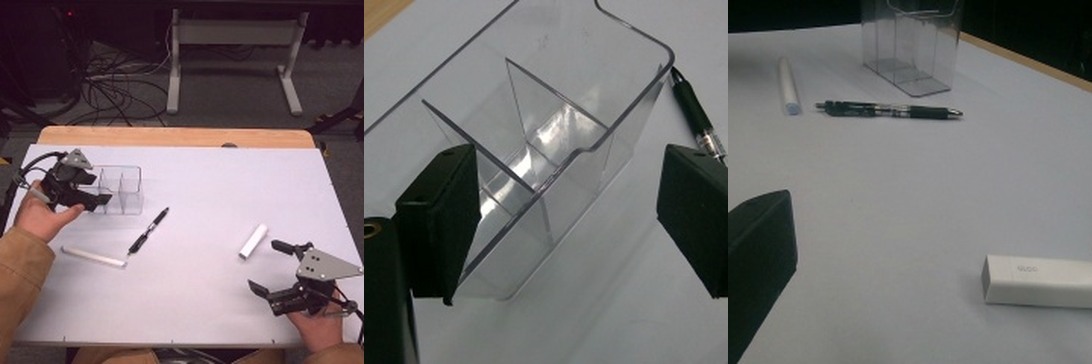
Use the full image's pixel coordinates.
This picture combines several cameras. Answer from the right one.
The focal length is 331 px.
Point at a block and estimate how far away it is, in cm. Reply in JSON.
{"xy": [1045, 280], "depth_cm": 16.6}
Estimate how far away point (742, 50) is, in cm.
45.8
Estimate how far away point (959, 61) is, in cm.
49.2
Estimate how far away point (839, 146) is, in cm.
28.6
